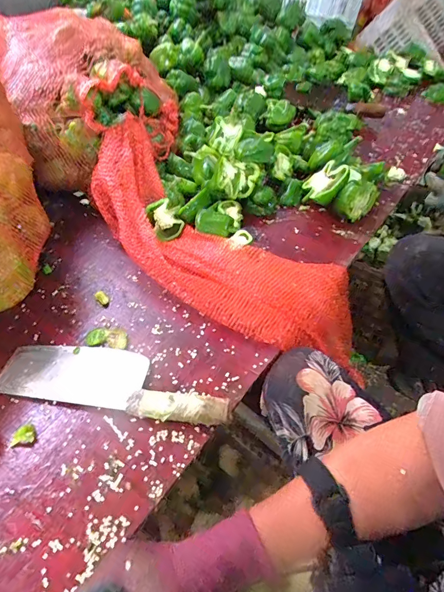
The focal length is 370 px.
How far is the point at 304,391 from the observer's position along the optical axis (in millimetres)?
383

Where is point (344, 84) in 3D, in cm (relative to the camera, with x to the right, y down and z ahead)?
(28.4, -48.9, 87.2)

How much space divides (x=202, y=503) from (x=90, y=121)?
0.709m

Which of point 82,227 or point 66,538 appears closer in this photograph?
point 66,538

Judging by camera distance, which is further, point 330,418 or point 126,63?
point 126,63

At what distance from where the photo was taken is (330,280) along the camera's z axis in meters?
0.609

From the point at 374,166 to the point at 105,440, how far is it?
2.170ft

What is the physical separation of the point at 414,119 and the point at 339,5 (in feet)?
1.476

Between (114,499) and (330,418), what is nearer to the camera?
(330,418)

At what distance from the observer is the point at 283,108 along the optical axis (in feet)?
2.861

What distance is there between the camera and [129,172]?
2.242 ft

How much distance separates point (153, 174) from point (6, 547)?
1.984 feet

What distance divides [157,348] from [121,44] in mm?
623

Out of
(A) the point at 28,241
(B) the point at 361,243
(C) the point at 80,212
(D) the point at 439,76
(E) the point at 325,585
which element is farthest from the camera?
(D) the point at 439,76

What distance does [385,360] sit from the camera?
2.680 ft

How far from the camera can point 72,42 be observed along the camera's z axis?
2.326 ft

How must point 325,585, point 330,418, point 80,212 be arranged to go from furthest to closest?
point 80,212 > point 330,418 > point 325,585

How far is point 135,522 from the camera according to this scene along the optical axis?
391 millimetres

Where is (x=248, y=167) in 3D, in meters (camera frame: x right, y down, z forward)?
(0.050, -0.248, 0.719)

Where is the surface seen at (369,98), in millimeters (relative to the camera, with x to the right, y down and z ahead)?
(338, -452, 864)

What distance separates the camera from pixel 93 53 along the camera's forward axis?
2.360ft

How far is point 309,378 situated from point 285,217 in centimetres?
41.5

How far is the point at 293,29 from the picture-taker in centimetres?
103.4
